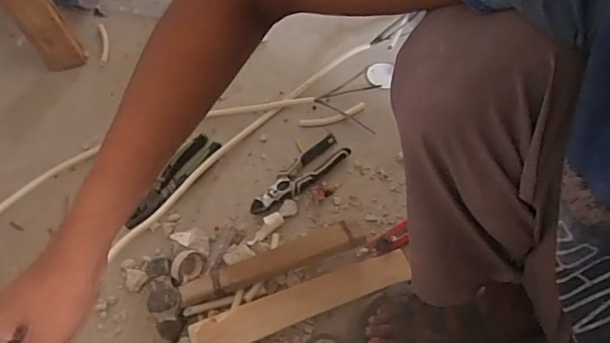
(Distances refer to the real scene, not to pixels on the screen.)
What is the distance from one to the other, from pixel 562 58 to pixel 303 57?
653 mm

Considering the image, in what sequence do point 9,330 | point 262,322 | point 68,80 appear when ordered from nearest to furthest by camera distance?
point 9,330, point 262,322, point 68,80

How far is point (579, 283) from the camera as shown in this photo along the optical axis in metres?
0.332

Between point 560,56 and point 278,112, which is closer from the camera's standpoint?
point 560,56

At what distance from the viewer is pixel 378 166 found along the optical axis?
79.5 centimetres

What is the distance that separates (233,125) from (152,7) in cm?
34.7

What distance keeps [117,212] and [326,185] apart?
43.1cm

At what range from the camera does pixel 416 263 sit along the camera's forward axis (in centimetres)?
46.0

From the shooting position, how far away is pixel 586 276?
32.8 centimetres

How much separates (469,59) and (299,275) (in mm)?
474

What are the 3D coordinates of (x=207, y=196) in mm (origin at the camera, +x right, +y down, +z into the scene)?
(-150, 38, 756)

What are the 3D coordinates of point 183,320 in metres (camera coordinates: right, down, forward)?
(-0.159, 0.195, 0.644)

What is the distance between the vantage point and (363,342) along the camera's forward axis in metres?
0.634

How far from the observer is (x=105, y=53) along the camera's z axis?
90.4 centimetres

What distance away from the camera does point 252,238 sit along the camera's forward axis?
719 mm

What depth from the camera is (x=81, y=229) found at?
360mm

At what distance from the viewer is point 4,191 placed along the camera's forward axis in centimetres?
75.8

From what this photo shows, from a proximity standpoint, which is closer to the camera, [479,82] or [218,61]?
[479,82]

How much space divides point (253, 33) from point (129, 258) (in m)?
0.443

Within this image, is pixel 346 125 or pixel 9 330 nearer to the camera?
pixel 9 330

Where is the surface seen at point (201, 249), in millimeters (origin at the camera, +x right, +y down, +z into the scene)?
(-147, 110, 697)

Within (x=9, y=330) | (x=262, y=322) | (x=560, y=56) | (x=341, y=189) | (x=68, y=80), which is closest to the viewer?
(x=560, y=56)

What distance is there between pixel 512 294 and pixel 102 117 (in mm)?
684
